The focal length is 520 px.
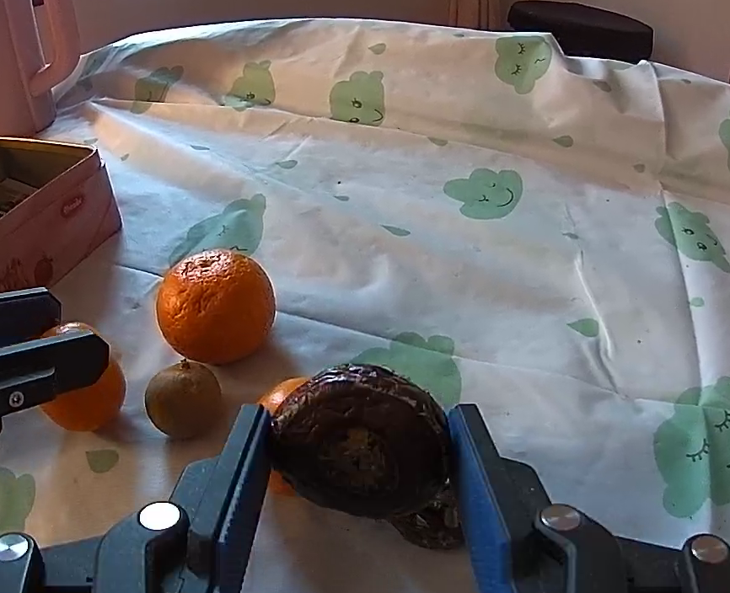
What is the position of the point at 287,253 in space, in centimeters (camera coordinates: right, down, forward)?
(-3.7, -2.0, 24.3)

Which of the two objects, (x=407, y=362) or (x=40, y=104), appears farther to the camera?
(x=40, y=104)

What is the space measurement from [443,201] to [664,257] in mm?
124

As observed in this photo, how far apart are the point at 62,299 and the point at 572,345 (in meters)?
0.234

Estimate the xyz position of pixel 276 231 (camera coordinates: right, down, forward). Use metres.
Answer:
(-0.044, -0.033, 0.255)

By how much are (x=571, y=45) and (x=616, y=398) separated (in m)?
1.927

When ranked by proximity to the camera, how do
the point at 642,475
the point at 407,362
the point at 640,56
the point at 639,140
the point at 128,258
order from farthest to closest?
1. the point at 640,56
2. the point at 639,140
3. the point at 128,258
4. the point at 407,362
5. the point at 642,475

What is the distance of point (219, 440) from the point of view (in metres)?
0.167

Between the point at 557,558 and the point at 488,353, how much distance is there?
0.129m

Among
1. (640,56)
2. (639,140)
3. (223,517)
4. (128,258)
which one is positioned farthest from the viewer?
(640,56)

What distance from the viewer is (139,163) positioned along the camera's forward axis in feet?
1.072

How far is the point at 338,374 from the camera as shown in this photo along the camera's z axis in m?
0.113

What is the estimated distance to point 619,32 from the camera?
5.065 feet

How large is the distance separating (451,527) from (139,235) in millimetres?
221

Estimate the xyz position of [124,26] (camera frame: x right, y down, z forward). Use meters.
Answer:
(-0.605, -0.678, 1.074)

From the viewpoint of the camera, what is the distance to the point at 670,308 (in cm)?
20.5

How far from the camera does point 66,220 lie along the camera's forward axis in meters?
0.232

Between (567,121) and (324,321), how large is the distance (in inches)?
8.70

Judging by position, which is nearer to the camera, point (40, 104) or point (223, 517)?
point (223, 517)

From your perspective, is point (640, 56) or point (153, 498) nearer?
point (153, 498)

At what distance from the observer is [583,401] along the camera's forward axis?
0.173 meters

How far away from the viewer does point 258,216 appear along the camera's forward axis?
265 mm

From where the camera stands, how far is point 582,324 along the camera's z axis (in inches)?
7.96
